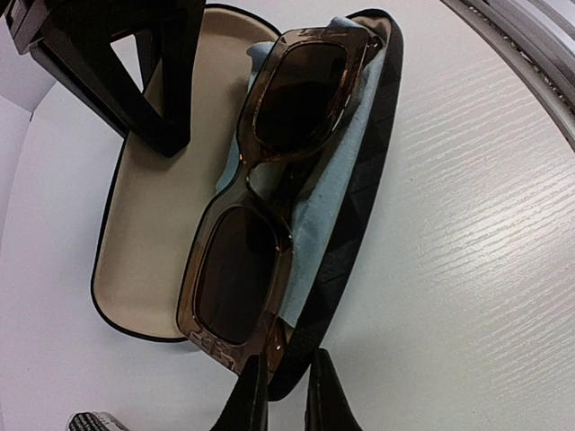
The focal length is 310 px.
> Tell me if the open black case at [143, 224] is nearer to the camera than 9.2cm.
No.
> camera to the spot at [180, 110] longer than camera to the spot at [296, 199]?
Yes.
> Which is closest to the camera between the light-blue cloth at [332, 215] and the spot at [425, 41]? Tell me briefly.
It's the light-blue cloth at [332, 215].
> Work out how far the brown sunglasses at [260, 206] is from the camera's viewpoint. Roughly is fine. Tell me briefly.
11cm from the camera.
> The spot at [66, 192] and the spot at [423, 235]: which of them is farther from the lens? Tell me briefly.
The spot at [66, 192] is farther.
